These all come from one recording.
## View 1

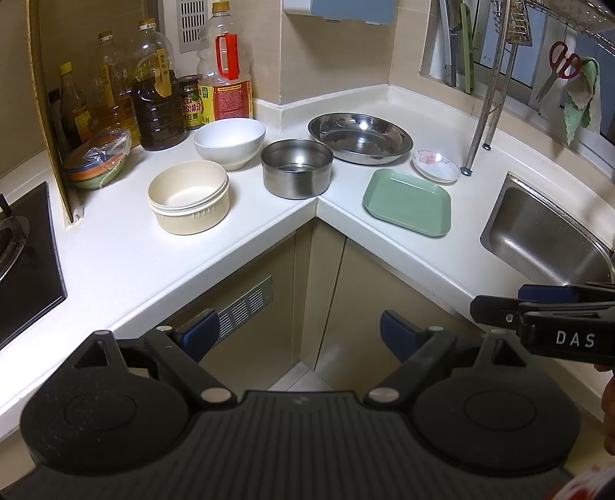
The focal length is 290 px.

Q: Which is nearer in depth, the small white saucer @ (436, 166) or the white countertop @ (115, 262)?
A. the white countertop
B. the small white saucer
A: A
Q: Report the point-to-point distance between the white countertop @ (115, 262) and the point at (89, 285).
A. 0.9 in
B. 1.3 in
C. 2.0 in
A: C
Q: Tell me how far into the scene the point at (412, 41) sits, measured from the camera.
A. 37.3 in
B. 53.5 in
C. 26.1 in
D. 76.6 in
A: C
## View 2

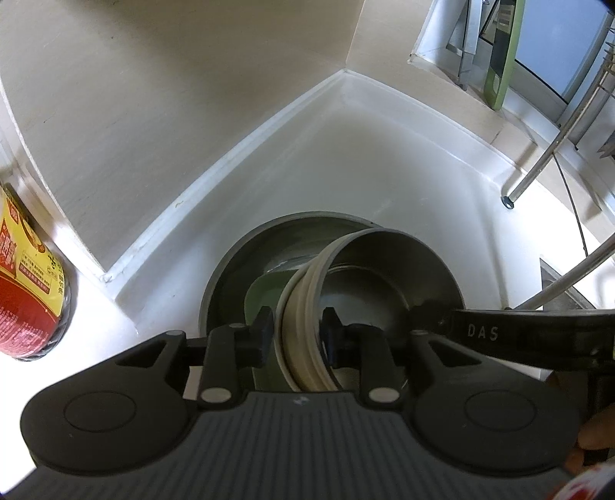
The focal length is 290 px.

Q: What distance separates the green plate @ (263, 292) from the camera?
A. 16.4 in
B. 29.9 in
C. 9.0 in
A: C
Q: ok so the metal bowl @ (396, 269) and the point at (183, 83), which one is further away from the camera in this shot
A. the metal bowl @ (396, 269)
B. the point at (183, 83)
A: A
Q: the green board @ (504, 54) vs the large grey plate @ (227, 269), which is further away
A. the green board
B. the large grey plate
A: A
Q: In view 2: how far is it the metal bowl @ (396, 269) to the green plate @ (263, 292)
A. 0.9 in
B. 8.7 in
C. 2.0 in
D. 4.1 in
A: D
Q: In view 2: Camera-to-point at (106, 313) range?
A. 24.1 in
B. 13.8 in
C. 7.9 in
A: C
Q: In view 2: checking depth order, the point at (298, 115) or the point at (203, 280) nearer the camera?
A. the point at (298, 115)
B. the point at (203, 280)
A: B
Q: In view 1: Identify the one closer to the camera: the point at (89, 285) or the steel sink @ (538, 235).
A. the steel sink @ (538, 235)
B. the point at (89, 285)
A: B
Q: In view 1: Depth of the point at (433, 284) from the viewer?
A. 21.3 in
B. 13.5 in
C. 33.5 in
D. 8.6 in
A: B
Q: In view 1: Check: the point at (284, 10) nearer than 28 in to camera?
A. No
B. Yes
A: B
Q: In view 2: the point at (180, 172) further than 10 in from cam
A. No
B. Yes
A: A
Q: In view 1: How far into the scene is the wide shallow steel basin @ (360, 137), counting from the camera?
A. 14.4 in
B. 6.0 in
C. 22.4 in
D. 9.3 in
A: C
